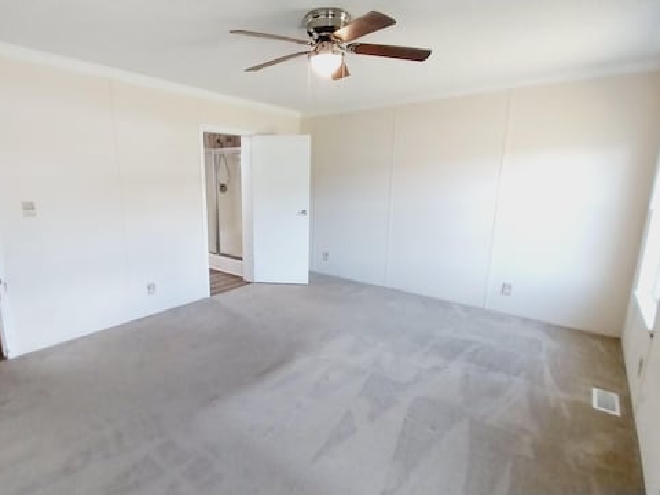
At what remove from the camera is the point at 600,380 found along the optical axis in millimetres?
2843

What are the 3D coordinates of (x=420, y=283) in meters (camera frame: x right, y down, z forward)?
(1.10, 0.46, 4.67)

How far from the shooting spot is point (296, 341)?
3.23 meters

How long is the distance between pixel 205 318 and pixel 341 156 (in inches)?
113

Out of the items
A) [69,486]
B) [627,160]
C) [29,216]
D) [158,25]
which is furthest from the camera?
[627,160]

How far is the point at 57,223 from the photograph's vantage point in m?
2.86

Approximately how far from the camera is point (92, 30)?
2237mm

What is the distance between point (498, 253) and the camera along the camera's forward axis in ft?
13.4

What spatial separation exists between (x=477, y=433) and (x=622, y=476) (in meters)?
0.64

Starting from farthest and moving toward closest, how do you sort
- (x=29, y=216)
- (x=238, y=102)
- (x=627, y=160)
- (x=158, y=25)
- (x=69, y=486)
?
1. (x=238, y=102)
2. (x=627, y=160)
3. (x=29, y=216)
4. (x=158, y=25)
5. (x=69, y=486)

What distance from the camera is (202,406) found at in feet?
7.39

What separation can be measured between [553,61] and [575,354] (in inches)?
95.3

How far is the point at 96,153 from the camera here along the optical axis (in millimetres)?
3067

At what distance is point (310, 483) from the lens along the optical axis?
1.74 meters

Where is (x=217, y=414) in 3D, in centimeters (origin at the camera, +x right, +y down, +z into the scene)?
(-70, 103, 218)

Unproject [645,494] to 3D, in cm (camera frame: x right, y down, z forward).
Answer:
(143, 113, 181)

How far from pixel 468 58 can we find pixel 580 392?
8.50 feet

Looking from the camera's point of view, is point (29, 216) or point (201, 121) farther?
point (201, 121)

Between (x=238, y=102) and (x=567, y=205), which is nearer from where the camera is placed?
(x=567, y=205)

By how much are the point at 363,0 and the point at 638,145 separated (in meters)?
2.81

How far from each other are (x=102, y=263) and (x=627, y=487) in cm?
395

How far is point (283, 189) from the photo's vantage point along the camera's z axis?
4765 millimetres
